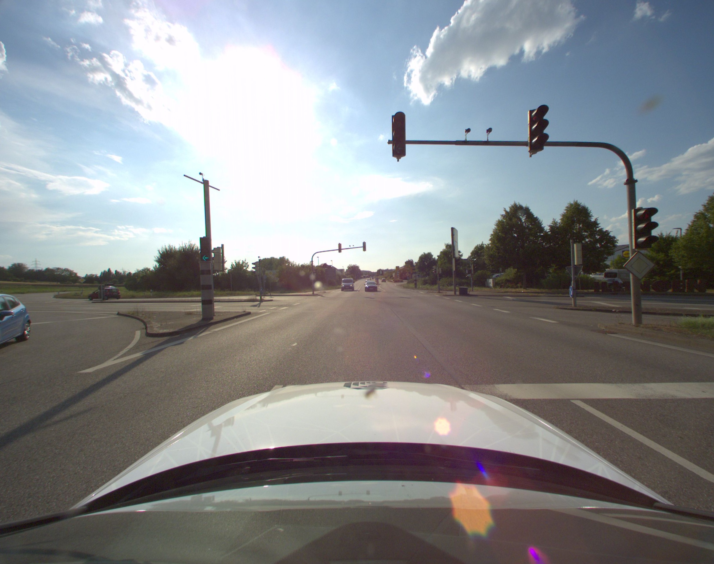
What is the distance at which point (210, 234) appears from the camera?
12.5 metres

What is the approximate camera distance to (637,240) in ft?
24.4

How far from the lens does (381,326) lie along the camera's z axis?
9.08 m

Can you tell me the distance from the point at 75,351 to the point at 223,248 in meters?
7.79

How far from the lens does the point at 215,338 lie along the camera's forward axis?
25.1 ft

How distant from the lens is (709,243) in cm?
2195

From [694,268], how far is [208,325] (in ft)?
140

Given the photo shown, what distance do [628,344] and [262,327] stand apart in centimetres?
1006

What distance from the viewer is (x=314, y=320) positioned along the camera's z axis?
11.0 meters

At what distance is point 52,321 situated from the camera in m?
12.7

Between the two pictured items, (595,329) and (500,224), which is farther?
(500,224)

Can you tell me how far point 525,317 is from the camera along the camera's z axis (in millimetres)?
10642

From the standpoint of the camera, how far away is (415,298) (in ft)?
74.2

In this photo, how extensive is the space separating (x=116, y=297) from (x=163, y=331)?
118 ft

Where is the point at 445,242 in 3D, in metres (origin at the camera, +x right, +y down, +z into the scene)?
(20.01, -8.89, 64.02)

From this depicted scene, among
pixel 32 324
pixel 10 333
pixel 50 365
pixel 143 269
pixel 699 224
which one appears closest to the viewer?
pixel 50 365

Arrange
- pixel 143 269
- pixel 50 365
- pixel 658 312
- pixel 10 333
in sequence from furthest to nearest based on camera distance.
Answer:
pixel 143 269
pixel 658 312
pixel 10 333
pixel 50 365

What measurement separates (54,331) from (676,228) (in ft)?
153

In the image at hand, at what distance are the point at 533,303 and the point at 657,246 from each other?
26.8 meters

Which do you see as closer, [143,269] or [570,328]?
[570,328]

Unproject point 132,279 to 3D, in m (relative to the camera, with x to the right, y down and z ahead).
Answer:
(-50.39, -0.10, 58.58)

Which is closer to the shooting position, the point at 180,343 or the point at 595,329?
the point at 180,343

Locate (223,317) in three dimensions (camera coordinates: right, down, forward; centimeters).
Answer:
(-612, 160, 1178)
